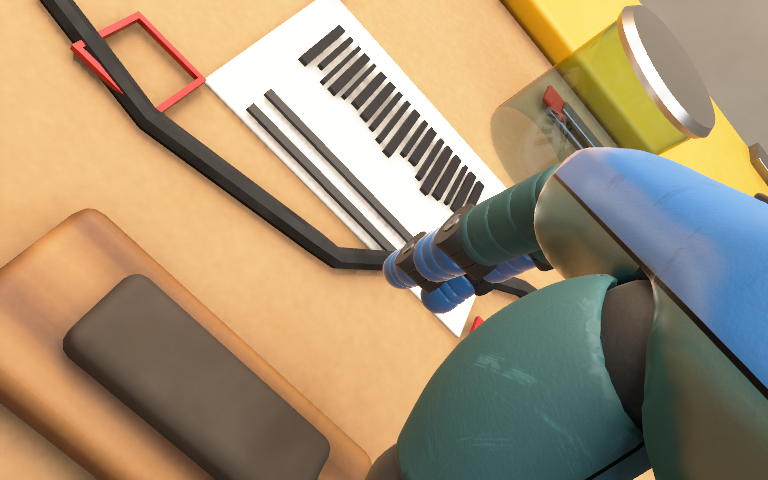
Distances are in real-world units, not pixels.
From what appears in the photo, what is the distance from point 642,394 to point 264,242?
238 mm

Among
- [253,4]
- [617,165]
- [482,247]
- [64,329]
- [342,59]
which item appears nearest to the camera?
[617,165]

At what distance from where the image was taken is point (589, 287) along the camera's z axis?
3.39 inches

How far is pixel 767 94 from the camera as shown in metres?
1.180

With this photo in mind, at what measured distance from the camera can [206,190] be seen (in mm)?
287

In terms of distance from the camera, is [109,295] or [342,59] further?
[342,59]

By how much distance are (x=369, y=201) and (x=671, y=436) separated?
0.286m

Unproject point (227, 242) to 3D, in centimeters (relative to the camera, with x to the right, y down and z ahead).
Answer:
(-7.2, 0.1, 28.3)

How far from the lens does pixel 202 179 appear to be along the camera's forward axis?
0.945ft

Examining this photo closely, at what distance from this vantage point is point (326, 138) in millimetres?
352

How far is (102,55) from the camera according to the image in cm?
26.9

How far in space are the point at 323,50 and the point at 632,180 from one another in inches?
11.98

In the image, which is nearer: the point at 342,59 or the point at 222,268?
the point at 222,268

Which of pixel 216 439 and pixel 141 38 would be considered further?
pixel 141 38

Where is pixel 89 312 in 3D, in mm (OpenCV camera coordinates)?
(-95, 23, 197)

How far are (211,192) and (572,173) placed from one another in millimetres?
205

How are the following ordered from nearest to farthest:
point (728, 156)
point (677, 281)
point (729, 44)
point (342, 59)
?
1. point (677, 281)
2. point (342, 59)
3. point (728, 156)
4. point (729, 44)

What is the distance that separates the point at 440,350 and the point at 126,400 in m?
0.187

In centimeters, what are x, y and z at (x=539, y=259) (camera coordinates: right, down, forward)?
(4.7, 0.6, 18.3)

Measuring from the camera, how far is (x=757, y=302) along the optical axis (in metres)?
0.065

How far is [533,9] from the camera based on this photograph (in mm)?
594

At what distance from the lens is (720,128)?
0.843 m

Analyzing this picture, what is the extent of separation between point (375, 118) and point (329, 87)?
38mm
